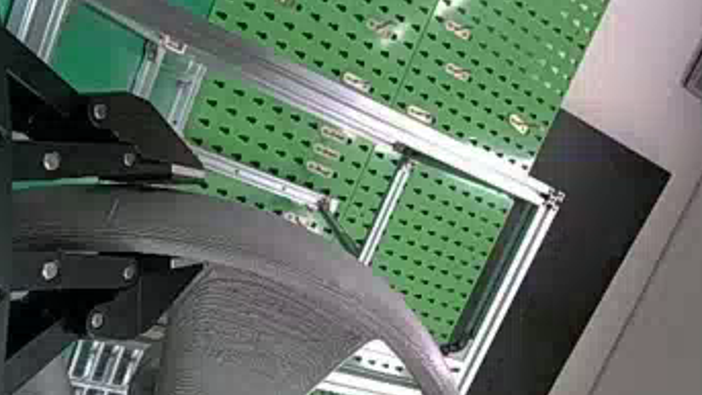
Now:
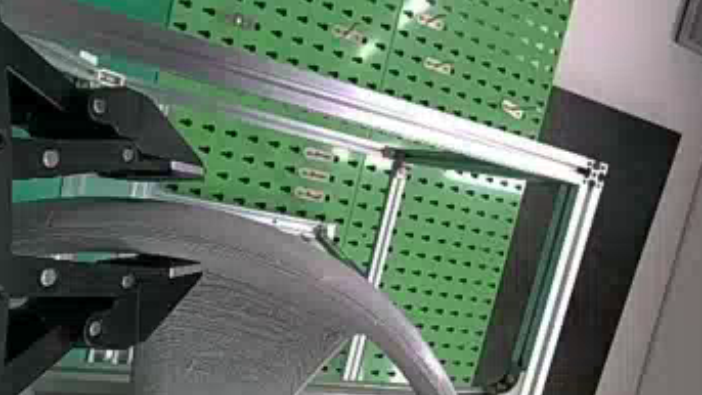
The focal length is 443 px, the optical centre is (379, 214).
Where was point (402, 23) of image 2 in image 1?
[431, 26]
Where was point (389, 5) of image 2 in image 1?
[423, 7]
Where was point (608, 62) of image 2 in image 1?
[617, 95]
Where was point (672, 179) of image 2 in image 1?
[655, 214]
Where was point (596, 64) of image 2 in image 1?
[605, 95]
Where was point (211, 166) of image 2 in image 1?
[234, 130]
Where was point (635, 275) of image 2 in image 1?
[604, 296]
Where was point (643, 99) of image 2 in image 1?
[643, 135]
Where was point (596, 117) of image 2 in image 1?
[595, 144]
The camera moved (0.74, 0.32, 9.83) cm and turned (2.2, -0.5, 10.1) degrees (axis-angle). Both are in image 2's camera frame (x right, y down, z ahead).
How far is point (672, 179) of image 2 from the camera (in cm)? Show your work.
Match in image 1: (655, 214)
Lens distortion: small
Corrected for the turn = (655, 214) rotated by (-2.2, 0.5, -10.1) degrees = (657, 182)
Parallax in x = 657 − 672 = -15 px
Pixels from centre = 657 − 379 = 278 px
Depth = (focal length × move right − pixels from centre × move ahead) ÷ parallax = (443 × 0.74 − 278 × 9.83) ÷ (-15) = (327.82 − 2732.74) ÷ (-15) = -2404.92 ÷ (-15) = 160.3 cm
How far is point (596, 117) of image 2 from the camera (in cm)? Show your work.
Match in image 1: (595, 144)
Lens distortion: small
Corrected for the turn = (595, 144) rotated by (-2.2, 0.5, -10.1) degrees = (584, 124)
Parallax in x = 584 − 596 = -12 px
Pixels from centre = 584 − 379 = 205 px
Depth = (focal length × move right − pixels from centre × move ahead) ÷ parallax = (443 × 0.74 − 205 × 9.83) ÷ (-12) = (327.82 − 2015.15) ÷ (-12) = -1687.33 ÷ (-12) = 140.6 cm
